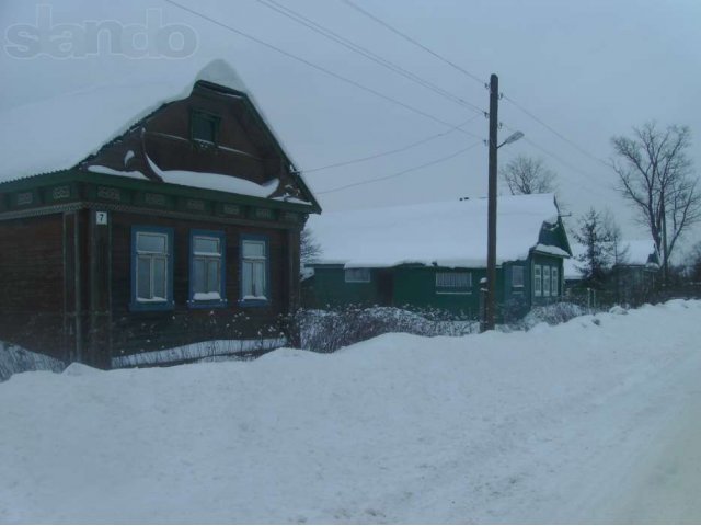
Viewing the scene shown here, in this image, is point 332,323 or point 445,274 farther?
point 445,274

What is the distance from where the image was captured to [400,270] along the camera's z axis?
3000cm

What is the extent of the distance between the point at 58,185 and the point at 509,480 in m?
9.99

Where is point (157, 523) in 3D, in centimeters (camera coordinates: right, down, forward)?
(-146, 196, 497)

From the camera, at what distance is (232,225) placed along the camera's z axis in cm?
1533

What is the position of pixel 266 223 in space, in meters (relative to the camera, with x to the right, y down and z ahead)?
(-2.04, -0.97, 16.06)

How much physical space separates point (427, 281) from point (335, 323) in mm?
17040

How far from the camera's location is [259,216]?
15859mm

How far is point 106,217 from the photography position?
12445 millimetres

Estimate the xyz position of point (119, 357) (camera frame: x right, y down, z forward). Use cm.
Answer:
(-420, 173, 1201)

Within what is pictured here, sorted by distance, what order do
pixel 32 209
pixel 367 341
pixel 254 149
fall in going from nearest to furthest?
pixel 367 341, pixel 32 209, pixel 254 149

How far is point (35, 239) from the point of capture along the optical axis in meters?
13.2

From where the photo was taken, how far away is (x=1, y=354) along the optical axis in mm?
10000

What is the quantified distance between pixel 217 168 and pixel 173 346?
4.24 meters

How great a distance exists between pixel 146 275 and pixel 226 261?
7.00 ft

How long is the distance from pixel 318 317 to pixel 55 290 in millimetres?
5140

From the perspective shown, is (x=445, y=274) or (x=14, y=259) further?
(x=445, y=274)

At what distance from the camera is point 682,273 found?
204ft

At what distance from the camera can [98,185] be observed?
12305 mm

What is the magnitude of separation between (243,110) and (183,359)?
6762 millimetres

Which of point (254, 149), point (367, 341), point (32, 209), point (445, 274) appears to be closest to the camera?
point (367, 341)

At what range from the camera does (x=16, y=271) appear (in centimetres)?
1361

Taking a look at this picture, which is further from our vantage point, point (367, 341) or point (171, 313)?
point (171, 313)
